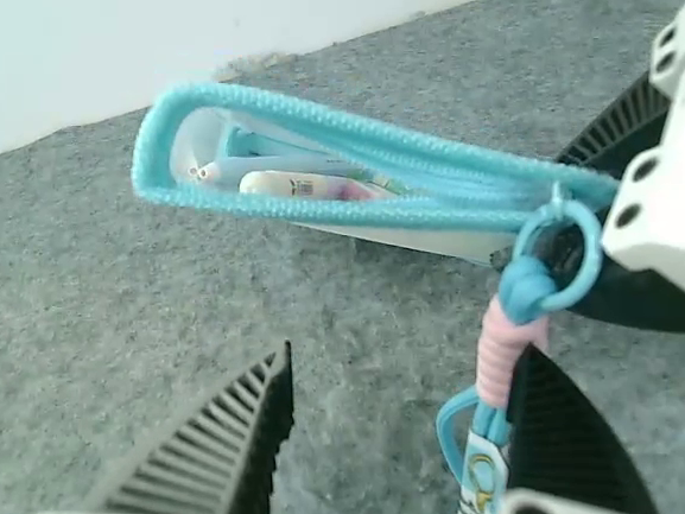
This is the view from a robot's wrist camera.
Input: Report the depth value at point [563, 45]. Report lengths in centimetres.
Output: Looks like 39.9 centimetres.
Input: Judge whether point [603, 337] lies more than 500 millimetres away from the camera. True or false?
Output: False
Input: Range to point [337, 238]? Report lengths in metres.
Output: Depth: 0.302 metres.
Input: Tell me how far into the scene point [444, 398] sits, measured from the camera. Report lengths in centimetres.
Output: 22.8 centimetres from the camera.
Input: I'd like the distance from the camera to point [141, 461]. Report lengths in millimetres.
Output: It's 87 millimetres away.
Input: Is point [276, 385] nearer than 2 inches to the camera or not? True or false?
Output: False
